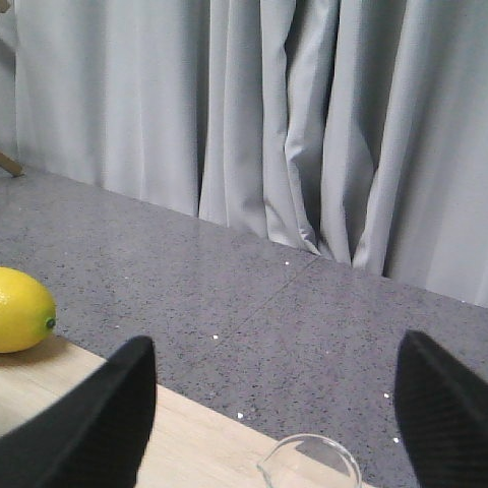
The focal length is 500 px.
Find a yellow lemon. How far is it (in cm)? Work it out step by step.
Position in the image: (5, 310)
Edges: (5, 267), (5, 352)
Apparent size = 352 − 267 = 85 px
Physical size ≈ 6.3 cm
Distance from the camera = focal length × physical size / apparent size = 500 × 6.3 / 85 = 37.1 cm
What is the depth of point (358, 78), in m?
0.545
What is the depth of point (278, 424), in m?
0.378
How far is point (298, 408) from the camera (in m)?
0.396
